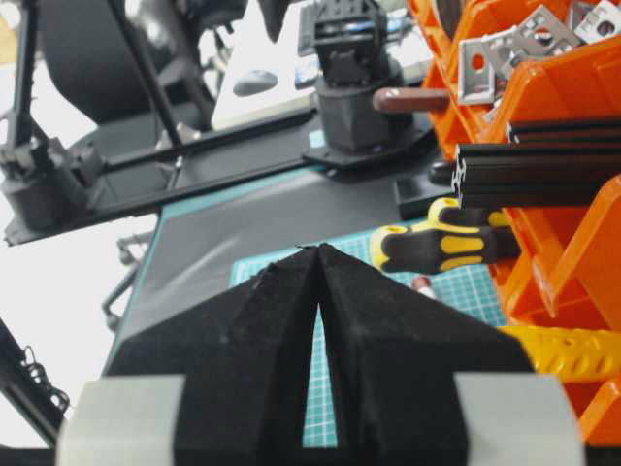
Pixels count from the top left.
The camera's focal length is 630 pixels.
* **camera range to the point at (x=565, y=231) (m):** 0.248
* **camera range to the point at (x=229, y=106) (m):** 1.194
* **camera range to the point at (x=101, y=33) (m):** 1.729
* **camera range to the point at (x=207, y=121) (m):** 1.678
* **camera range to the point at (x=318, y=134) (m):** 0.869
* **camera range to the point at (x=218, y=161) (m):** 0.924
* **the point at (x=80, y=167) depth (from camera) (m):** 0.930
